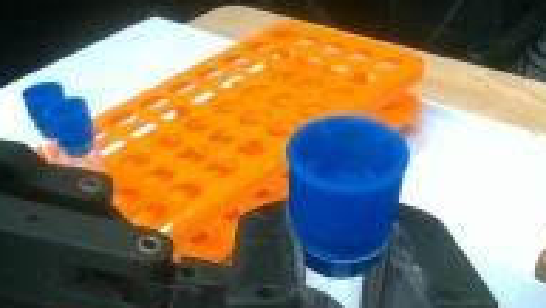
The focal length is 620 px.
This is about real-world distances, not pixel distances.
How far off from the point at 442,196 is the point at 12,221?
26.7 cm

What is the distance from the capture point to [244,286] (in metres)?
0.074

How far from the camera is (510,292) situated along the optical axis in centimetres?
27.9

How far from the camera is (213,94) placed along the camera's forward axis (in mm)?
380

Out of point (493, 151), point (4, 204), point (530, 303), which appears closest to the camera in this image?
point (4, 204)

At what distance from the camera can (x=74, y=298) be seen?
127 millimetres

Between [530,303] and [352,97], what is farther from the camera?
[352,97]

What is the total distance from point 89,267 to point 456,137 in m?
0.308

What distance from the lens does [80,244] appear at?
122 mm

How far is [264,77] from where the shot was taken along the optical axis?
38.7 cm

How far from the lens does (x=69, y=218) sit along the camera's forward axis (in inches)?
4.98

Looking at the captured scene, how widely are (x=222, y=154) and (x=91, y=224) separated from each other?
192 mm

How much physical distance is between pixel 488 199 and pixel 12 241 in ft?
0.899

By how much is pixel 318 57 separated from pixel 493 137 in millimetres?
120

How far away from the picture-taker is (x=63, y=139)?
0.233 metres

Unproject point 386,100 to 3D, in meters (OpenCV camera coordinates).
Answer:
(0.065, -0.030, 0.362)

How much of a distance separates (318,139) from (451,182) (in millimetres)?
297

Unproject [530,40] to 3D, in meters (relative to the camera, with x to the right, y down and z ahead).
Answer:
(0.739, -0.321, 1.807)

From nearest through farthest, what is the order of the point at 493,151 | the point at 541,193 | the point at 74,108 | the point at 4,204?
the point at 4,204, the point at 74,108, the point at 541,193, the point at 493,151

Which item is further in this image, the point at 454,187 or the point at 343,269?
the point at 454,187

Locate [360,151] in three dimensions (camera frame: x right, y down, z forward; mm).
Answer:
(10, 0, 72)

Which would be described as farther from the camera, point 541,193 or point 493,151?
point 493,151

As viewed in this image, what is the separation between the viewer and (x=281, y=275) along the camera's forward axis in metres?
0.075
